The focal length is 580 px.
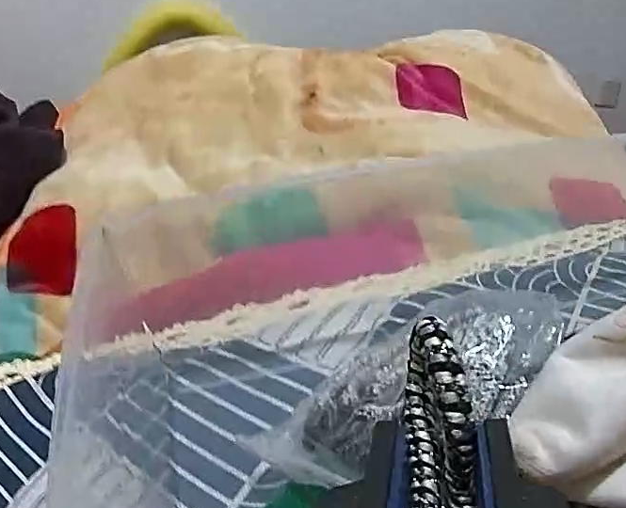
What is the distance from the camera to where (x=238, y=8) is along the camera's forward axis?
4.389 feet

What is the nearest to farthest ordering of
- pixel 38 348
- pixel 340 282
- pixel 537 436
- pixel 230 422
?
pixel 537 436, pixel 230 422, pixel 340 282, pixel 38 348

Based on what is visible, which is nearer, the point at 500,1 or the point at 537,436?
the point at 537,436

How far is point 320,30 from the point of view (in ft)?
4.615

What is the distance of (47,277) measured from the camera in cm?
49.3

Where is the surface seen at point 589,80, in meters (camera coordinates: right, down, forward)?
(0.834, -0.561, 1.599)

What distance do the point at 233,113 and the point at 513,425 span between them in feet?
1.801

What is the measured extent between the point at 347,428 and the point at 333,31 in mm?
1408

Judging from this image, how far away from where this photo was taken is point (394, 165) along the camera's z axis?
0.196 metres

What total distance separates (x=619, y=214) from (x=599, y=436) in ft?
0.515

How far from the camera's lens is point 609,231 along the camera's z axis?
0.789 feet

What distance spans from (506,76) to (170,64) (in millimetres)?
425

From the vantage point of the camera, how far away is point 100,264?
0.172 m

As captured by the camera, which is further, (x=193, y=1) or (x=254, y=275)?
(x=193, y=1)

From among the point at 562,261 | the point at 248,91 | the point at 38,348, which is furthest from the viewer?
the point at 248,91

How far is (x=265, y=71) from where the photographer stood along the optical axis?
656 millimetres

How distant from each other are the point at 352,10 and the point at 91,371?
1.410m

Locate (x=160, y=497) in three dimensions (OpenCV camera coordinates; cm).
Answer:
(-5.1, 7.4, 16.7)

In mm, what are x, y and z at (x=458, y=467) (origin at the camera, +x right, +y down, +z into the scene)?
(28, 43, 107)

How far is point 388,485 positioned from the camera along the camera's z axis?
0.094 metres

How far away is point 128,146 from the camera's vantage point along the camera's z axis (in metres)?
0.599

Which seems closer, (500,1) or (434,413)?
(434,413)

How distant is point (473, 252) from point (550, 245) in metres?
0.039
